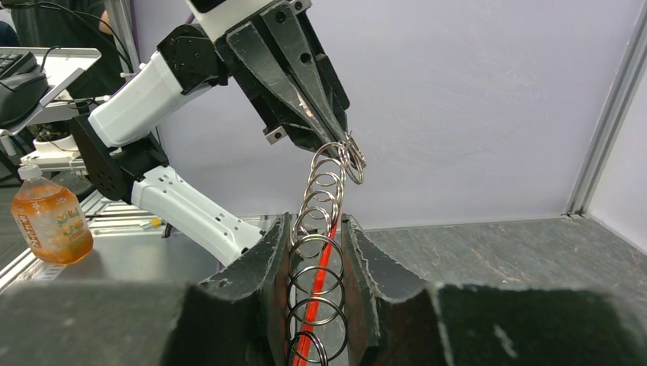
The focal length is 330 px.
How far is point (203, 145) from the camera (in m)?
0.720
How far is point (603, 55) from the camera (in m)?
0.684
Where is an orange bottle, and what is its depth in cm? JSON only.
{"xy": [46, 209], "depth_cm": 59.6}
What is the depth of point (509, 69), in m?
0.686
